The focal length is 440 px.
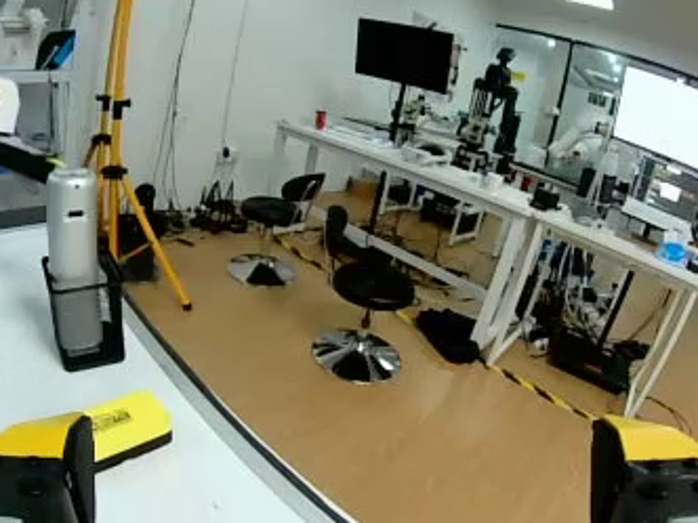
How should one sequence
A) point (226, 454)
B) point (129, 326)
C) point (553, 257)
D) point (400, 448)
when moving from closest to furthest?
point (226, 454) → point (129, 326) → point (400, 448) → point (553, 257)

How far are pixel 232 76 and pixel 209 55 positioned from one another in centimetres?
24.1

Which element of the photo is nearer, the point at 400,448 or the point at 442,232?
the point at 400,448

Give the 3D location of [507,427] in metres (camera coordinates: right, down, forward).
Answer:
(0.615, 0.653, 1.566)

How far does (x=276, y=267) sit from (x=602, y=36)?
4.884 m

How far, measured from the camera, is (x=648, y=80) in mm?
1517

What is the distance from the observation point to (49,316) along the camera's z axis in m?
0.443

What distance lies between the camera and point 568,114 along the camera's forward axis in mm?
4925

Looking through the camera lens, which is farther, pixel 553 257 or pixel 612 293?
pixel 553 257

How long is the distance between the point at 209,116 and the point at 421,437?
235.4cm

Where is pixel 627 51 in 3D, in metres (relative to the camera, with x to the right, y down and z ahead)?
(3.419, -2.489, 4.166)

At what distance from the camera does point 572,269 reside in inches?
105.27

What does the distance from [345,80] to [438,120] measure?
2.810 ft

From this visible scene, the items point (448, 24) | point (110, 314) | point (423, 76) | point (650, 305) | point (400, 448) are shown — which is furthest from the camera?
point (448, 24)

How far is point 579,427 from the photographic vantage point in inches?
63.17

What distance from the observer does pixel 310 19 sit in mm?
3013

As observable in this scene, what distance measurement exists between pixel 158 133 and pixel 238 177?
29.30 inches

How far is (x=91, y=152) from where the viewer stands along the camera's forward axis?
190.0 cm

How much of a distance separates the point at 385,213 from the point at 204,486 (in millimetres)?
3447

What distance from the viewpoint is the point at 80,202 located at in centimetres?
33.5

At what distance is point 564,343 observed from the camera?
2.116 meters

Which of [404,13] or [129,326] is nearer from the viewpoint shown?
[129,326]

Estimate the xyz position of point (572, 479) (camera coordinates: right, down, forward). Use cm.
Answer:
(80.9, 80.6, 132.2)
